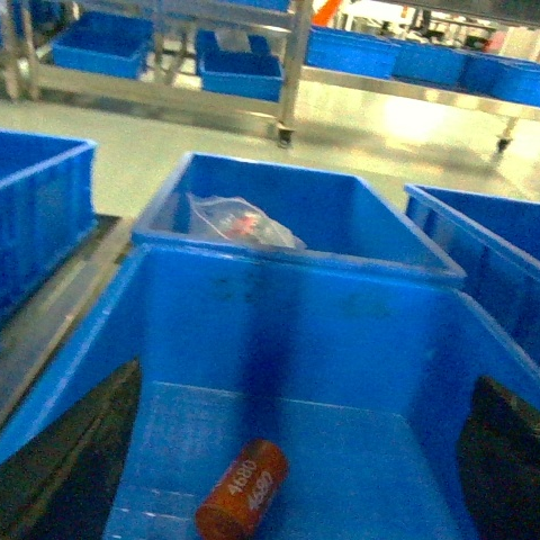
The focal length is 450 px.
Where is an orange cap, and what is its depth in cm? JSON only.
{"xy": [242, 489], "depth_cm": 33.2}
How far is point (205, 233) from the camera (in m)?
0.69
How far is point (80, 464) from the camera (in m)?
0.07
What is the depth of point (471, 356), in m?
0.40
